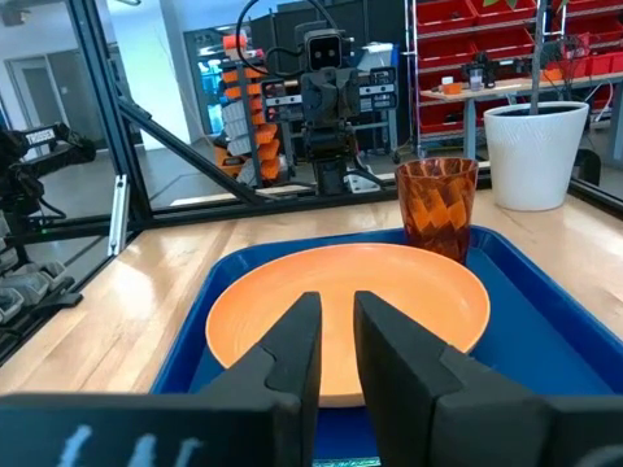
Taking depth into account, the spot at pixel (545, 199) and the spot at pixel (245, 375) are 63.4 cm apart.
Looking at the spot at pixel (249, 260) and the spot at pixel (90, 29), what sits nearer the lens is the spot at pixel (249, 260).
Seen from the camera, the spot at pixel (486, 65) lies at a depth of 295.8 cm.
